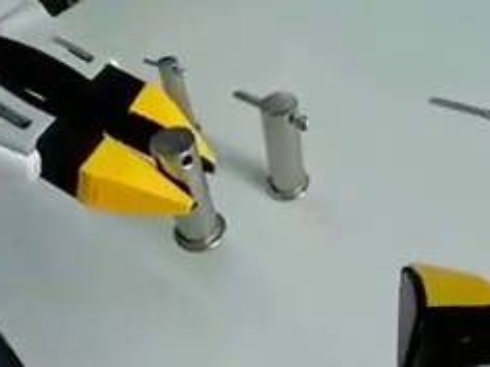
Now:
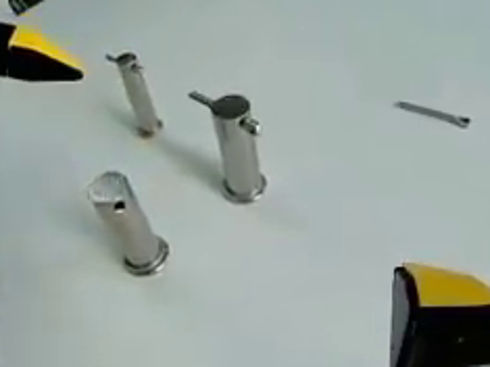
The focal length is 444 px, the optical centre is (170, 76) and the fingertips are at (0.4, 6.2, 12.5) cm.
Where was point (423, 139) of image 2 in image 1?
[453, 133]
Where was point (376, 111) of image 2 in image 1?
[407, 107]
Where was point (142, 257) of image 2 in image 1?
[199, 231]
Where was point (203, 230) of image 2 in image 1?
[251, 222]
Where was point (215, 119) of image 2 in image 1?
[263, 116]
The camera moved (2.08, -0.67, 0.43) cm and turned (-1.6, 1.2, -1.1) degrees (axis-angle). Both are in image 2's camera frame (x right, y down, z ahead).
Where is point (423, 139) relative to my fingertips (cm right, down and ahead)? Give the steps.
Same point in image 1: (453, 133)
Lens distortion: too large to triangulate
Depth: about 24.6 cm
Right of the camera: about 16.0 cm
Down from the camera: about 4.0 cm
From the fingertips = (right, down, depth) - fingertips = (16.0, 4.0, 24.6) - (0.4, 6.2, 12.5) = (15.6, -2.2, 12.1) cm
If I closed now, would that point be between the fingertips? no
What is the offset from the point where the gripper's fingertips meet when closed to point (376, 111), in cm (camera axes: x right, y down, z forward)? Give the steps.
Same point in image 1: (407, 107)
Lens distortion: too large to triangulate
Depth: about 27.7 cm
Right of the camera: about 13.9 cm
Down from the camera: about 2.4 cm
From the fingertips = (right, down, depth) - fingertips = (13.9, 2.4, 27.7) - (0.4, 6.2, 12.5) = (13.5, -3.8, 15.2) cm
If I closed now, would that point be between the fingertips? no
